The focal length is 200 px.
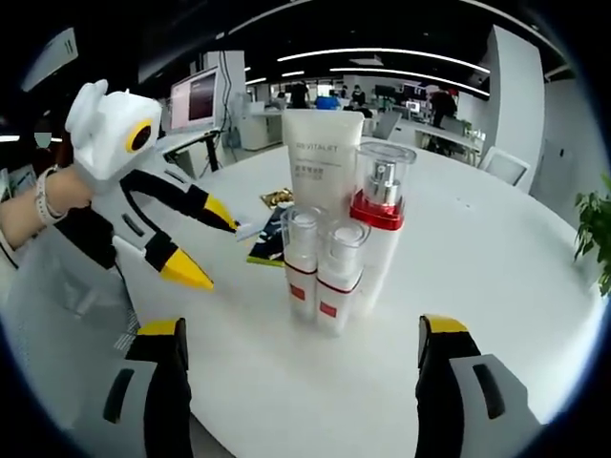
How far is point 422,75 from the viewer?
2.921m

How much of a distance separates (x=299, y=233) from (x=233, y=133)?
4101 mm

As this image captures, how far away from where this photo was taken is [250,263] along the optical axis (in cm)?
26.9

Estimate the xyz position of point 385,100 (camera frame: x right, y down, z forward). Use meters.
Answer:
(1.924, -2.996, 3.682)

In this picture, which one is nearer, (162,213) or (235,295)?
(235,295)

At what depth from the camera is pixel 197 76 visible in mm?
525

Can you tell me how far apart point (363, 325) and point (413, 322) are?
60 millimetres

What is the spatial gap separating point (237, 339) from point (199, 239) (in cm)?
20.0

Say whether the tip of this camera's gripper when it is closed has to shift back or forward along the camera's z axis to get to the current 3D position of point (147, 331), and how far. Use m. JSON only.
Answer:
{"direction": "back", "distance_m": 0.057}

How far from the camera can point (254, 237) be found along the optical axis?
1.038 ft

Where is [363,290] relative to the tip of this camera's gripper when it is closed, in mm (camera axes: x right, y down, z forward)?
(42, -3, 37)

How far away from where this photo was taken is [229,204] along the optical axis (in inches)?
16.20

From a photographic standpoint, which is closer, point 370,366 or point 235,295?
point 370,366

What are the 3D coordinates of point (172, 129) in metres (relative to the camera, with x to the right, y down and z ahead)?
(-0.580, -0.453, 0.686)

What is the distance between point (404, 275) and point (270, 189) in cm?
34.0

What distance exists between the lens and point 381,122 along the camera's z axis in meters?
1.923

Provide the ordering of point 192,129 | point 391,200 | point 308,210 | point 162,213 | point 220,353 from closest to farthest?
point 391,200, point 308,210, point 220,353, point 162,213, point 192,129

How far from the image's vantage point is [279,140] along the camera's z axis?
11.722ft

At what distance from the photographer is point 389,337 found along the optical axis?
17.2 cm

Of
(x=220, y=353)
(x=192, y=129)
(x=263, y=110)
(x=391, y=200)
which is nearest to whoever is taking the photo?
(x=391, y=200)

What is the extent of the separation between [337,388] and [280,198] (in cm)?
35.5

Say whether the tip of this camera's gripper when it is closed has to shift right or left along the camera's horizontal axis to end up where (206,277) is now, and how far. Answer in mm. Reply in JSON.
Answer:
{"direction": "left", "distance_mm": 93}

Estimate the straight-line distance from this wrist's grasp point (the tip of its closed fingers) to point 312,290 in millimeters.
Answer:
29

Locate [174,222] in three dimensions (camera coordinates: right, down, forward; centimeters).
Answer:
(-26.9, -1.6, 36.6)

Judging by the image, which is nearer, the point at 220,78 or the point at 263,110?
the point at 220,78

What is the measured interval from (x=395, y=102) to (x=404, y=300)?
194.93 inches

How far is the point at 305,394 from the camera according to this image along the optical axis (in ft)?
0.436
